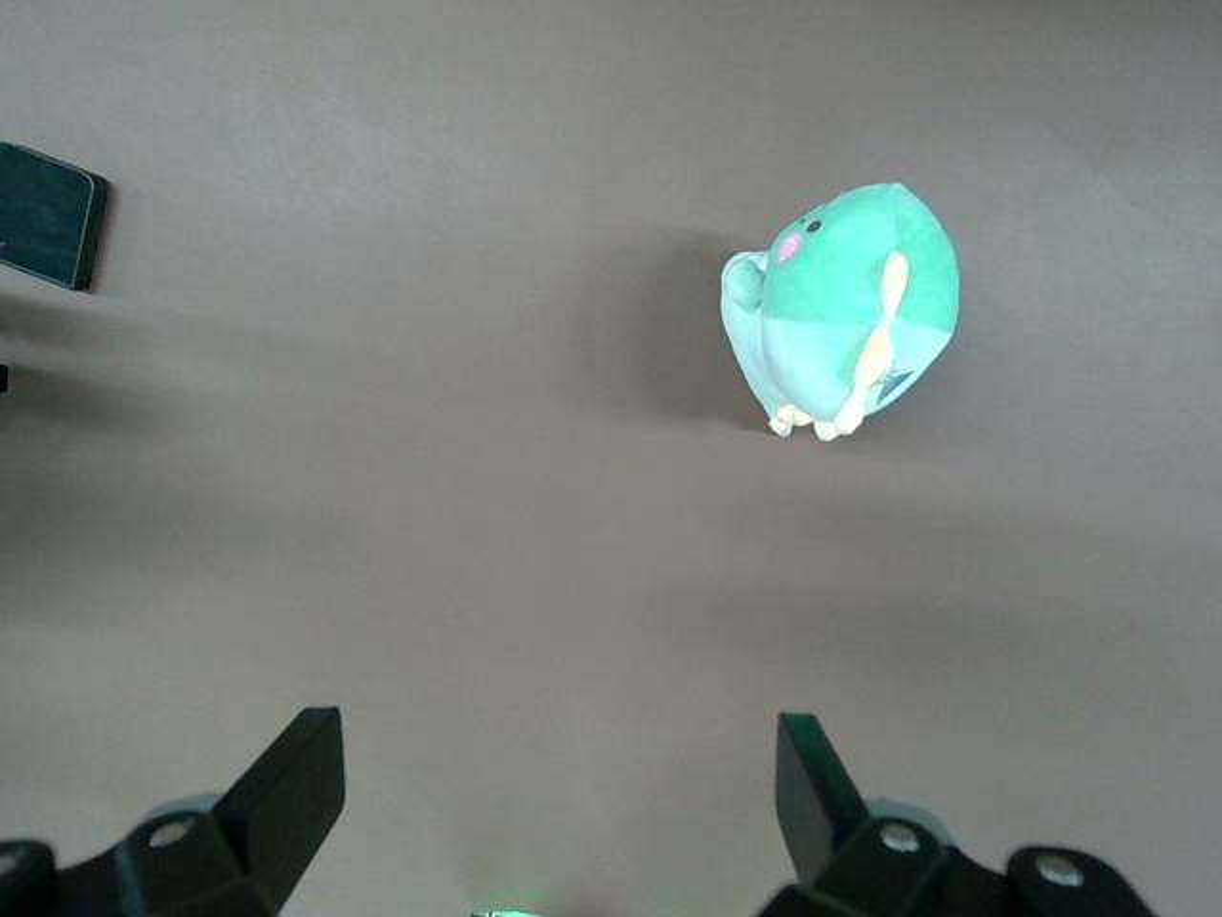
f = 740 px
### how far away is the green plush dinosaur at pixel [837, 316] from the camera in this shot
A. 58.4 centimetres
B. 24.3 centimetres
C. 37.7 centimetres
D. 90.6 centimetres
C

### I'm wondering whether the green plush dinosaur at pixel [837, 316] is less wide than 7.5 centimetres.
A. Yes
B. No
B

